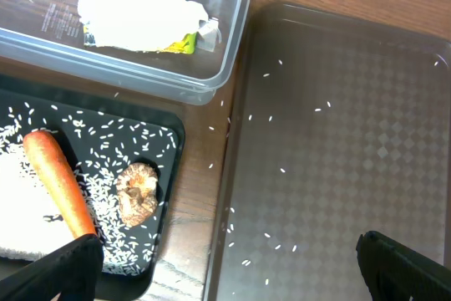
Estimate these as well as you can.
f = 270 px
1. Checking alignment with the small brown wrinkled food chunk: does the arm go left or right?
Left.
2. Determine how far the end effector tips are from the shallow black tray at 348,168.
27.3 centimeters.
3. Distance from the jaw tips to the small brown wrinkled food chunk along the approach axis?
16.9 centimeters.
4. The gripper needs to line up with the carrot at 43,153; what side-to-side move does that take?
18.4 centimeters left.
